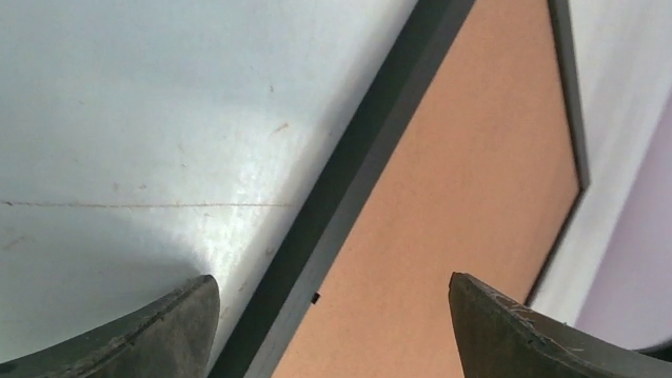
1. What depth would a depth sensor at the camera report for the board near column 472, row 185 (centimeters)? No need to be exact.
About 27 centimeters.
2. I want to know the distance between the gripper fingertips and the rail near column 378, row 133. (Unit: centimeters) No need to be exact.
Distance is 6 centimeters.
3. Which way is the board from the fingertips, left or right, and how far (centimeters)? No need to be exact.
About 9 centimeters right, I think.
